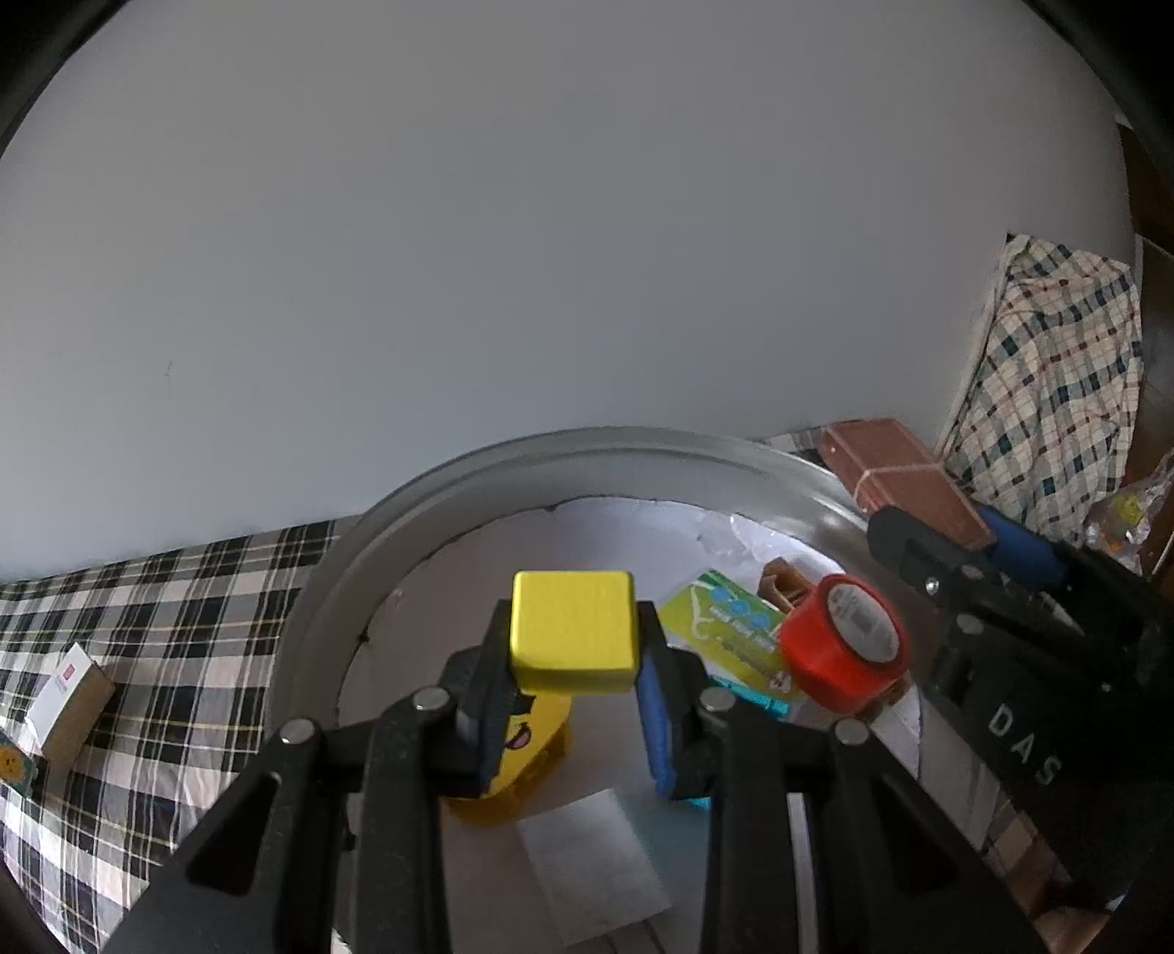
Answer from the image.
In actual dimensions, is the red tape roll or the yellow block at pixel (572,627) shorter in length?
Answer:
yellow block
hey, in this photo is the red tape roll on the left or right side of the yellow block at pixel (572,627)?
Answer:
right
